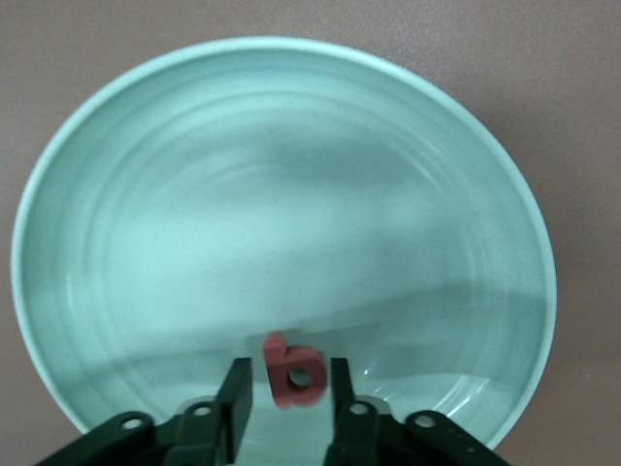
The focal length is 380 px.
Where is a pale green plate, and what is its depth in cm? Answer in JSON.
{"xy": [117, 155], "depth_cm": 13.2}
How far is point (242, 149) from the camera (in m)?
0.136
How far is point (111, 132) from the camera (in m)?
0.126
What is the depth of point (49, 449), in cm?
19.3
